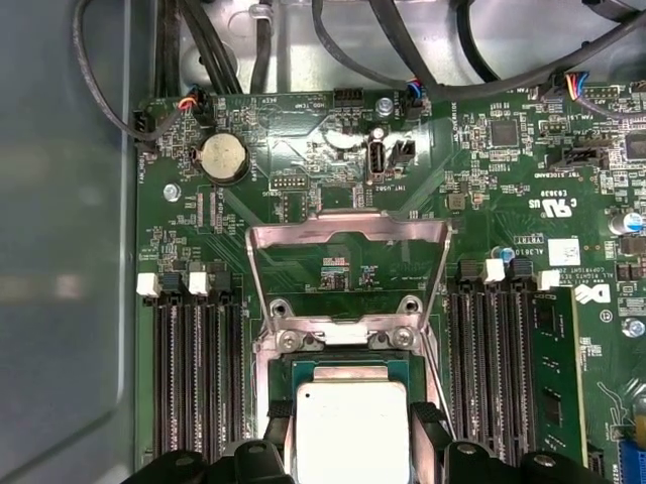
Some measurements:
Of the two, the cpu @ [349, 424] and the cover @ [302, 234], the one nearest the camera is the cover.
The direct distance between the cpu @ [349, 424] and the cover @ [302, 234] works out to 7.5 cm.
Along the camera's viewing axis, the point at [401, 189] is 17.3 cm out.
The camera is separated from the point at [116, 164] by 16.5 cm.
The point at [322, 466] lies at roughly 14.6 cm from the camera.
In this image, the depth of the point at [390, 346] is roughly 16.2 cm.
